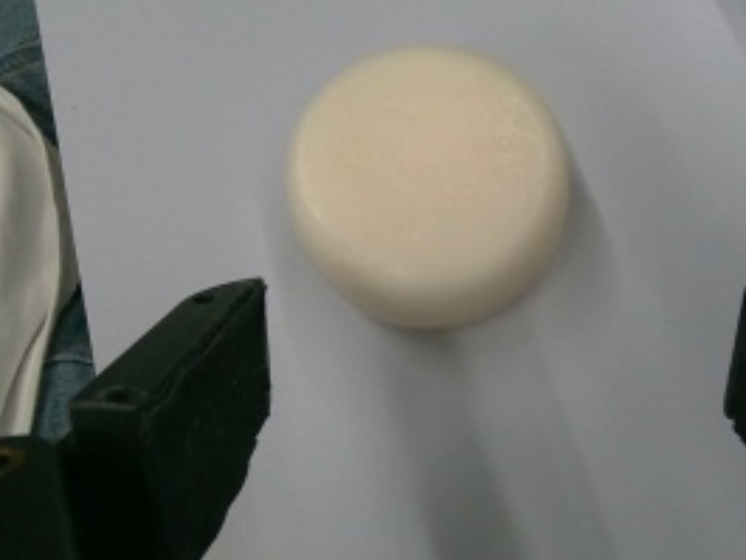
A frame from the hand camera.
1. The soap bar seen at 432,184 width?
It measures about 6.3 cm.
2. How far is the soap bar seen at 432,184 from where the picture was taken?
Its depth is about 13.6 cm.
